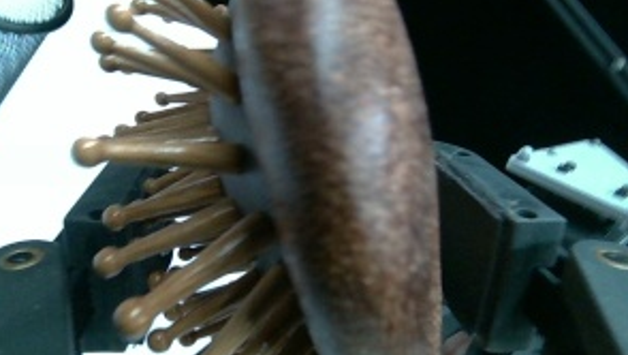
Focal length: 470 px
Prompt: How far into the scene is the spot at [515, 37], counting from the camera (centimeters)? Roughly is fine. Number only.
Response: 110

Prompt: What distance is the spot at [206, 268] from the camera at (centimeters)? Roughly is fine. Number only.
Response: 7

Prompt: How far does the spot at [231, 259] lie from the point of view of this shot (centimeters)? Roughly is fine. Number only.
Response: 7

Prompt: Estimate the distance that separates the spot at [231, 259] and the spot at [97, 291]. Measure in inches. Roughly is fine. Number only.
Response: 1

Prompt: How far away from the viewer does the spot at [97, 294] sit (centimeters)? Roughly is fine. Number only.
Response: 8

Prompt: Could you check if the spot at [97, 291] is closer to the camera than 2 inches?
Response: no

